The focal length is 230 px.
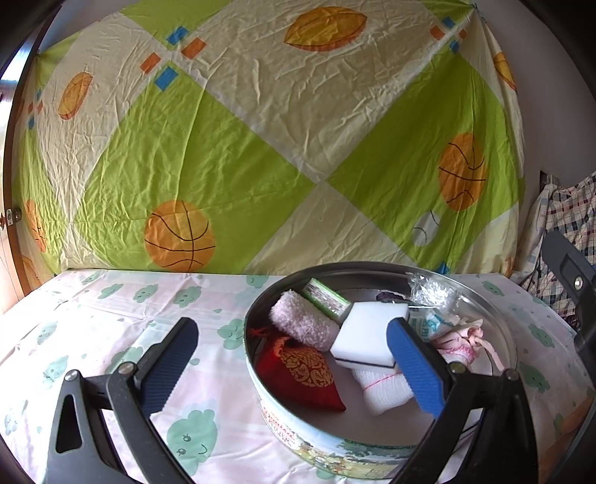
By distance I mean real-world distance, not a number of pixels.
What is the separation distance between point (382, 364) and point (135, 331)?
0.991 feet

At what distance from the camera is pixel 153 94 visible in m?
0.267

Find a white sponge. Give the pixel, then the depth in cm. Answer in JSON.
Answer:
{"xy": [367, 331], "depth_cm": 16.8}

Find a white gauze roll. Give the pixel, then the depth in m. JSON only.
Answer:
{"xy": [384, 391], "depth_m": 0.143}

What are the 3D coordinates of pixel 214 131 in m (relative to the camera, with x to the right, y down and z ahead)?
(-0.119, -0.190, 0.301)

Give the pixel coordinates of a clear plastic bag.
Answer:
[432,290]

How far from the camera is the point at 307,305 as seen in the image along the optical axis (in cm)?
22.1

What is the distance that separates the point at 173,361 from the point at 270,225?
0.313 meters

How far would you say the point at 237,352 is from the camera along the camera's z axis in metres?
0.235

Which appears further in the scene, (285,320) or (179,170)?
(179,170)

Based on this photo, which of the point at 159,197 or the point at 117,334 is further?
the point at 159,197

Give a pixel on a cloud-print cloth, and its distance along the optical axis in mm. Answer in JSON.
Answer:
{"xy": [112, 320], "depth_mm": 259}

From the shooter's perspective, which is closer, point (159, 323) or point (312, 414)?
point (312, 414)

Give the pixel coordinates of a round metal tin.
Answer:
(495, 317)

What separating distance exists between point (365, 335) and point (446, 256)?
0.358 meters

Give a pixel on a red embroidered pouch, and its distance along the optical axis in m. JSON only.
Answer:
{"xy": [302, 376], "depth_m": 0.152}

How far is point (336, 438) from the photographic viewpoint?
8.2 centimetres

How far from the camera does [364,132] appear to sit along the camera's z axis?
30.6 cm

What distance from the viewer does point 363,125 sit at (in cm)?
30.0

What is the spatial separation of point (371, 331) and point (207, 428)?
0.525ft

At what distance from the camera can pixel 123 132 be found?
28.6 centimetres

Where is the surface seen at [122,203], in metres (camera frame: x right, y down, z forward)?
(-0.318, -0.097, 0.336)

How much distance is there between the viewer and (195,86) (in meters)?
0.270
